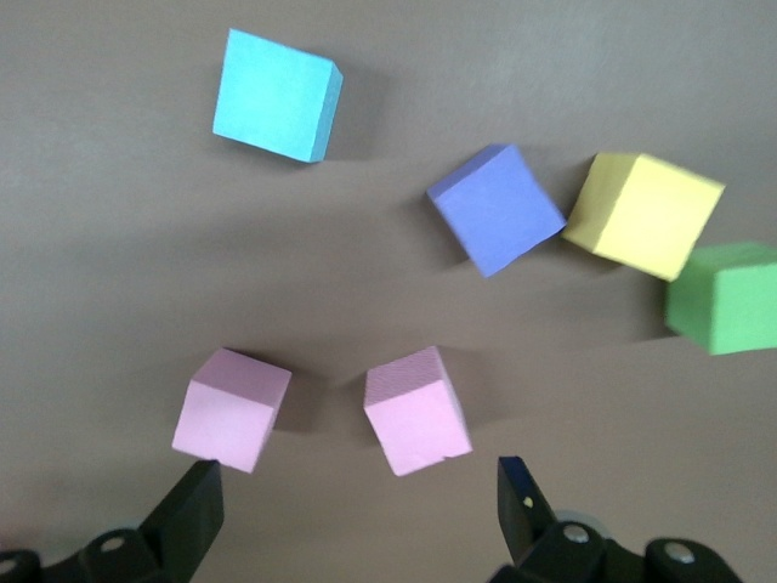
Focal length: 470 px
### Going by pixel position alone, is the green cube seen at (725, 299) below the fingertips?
no

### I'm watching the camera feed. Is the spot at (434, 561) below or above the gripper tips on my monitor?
below

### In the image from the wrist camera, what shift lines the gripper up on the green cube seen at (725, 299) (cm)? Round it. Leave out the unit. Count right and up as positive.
(23, 4)

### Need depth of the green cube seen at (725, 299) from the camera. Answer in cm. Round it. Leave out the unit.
31

